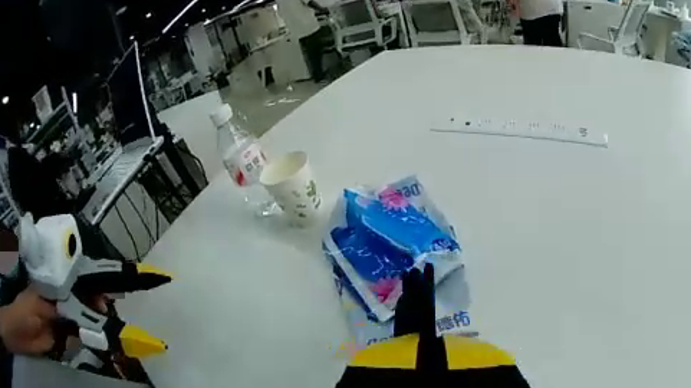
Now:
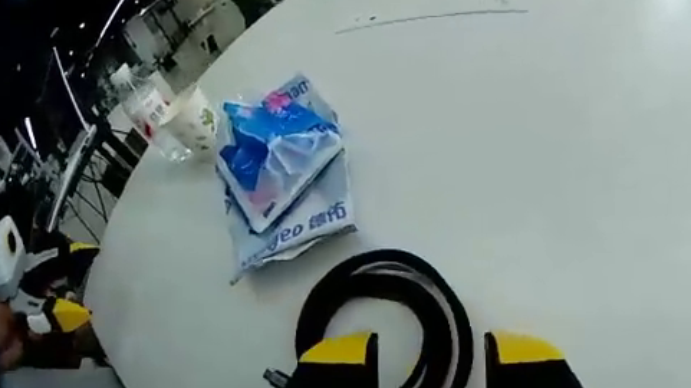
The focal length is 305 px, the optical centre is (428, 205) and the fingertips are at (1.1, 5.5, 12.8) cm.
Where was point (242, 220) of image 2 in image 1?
[359, 305]
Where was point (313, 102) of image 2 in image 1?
[427, 209]
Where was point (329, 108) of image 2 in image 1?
[445, 220]
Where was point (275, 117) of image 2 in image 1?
[393, 215]
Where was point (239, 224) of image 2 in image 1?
[356, 308]
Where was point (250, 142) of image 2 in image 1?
[370, 234]
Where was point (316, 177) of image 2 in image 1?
[439, 284]
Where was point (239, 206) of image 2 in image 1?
[354, 290]
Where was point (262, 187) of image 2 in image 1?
[382, 280]
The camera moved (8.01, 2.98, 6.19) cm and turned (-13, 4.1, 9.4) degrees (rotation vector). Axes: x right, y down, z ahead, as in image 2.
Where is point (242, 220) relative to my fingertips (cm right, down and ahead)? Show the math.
In image 1: (359, 305)
Lens distortion: too large to triangulate
Depth by eye: about 21.8 cm
Right of the camera: about -15.5 cm
Down from the camera: about 1.3 cm
From the fingertips = (right, down, depth) - fingertips = (-15.5, 1.3, 21.8) - (1.1, 5.5, 12.8) = (-16.6, -4.2, 9.0) cm
If I closed now, would that point be between the fingertips? no
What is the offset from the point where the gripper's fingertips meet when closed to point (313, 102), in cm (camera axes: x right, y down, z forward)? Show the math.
In image 1: (427, 209)
Lens distortion: too large to triangulate
Depth by eye: about 27.2 cm
Right of the camera: about -11.3 cm
Down from the camera: about -10.1 cm
From the fingertips = (right, down, depth) - fingertips = (-11.3, -10.1, 27.2) - (1.1, 5.5, 12.8) = (-12.4, -15.6, 14.4) cm
If I closed now, would that point be between the fingertips? no
